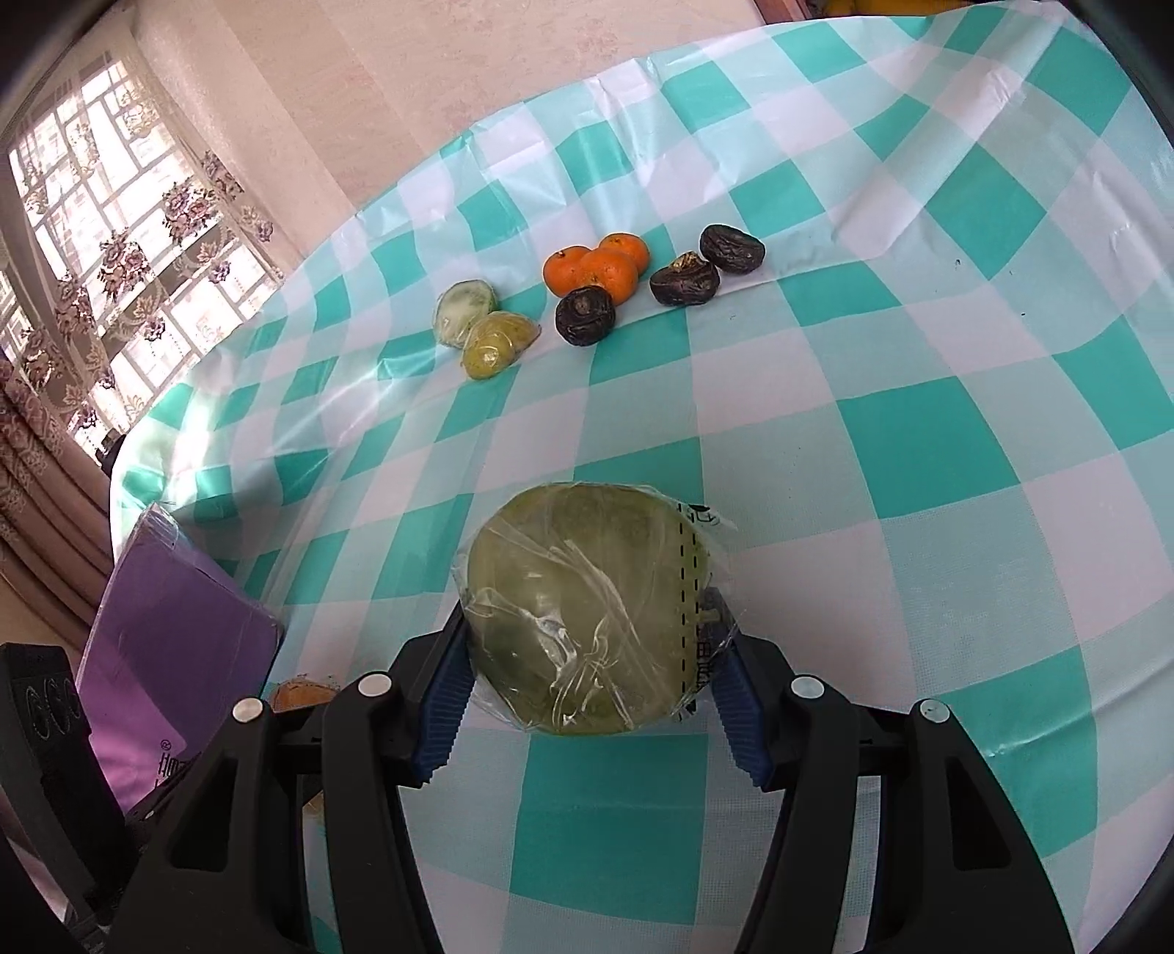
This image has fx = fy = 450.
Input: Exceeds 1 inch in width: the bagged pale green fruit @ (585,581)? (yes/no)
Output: Yes.
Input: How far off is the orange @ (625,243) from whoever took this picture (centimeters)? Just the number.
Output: 28.6
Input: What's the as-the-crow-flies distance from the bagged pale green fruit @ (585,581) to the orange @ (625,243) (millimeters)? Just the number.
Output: 273
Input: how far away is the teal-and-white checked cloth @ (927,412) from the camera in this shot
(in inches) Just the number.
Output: 5.2
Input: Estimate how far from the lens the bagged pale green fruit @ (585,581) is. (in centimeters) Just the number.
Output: 9.4
